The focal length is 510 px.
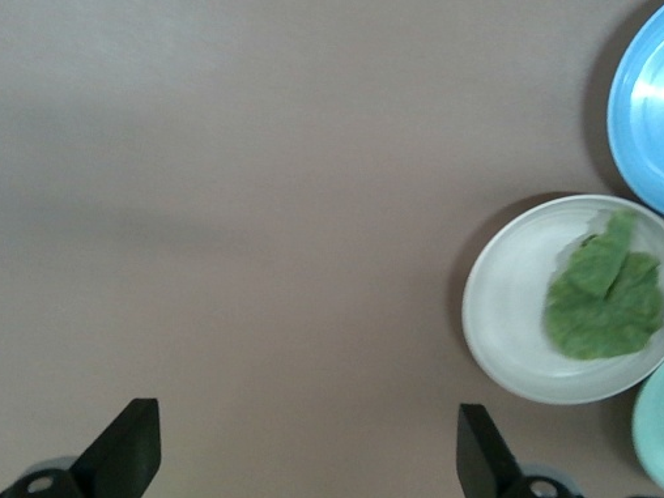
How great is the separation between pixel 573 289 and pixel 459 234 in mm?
111

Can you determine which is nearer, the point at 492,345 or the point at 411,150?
the point at 411,150

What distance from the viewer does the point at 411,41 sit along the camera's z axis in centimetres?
41.2

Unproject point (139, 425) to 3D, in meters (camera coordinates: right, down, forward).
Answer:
(-0.052, 0.048, 0.139)

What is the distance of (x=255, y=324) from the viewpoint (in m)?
0.495

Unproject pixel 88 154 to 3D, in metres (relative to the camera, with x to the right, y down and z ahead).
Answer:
(-0.221, -0.085, 0.459)

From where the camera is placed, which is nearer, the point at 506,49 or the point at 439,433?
the point at 506,49

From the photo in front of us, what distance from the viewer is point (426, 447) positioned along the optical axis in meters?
0.520

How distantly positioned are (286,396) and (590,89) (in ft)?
1.303

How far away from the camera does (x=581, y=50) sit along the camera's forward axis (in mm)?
404

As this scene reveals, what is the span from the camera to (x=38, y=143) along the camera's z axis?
18.08 inches

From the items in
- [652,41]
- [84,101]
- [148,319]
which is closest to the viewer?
[652,41]

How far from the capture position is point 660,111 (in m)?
0.407

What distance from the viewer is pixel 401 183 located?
0.446m

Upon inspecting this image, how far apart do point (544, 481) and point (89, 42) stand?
469 mm

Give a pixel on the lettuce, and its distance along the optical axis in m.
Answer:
[605,302], 0.444 m

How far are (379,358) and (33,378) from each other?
0.359 meters

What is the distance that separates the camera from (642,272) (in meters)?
0.433
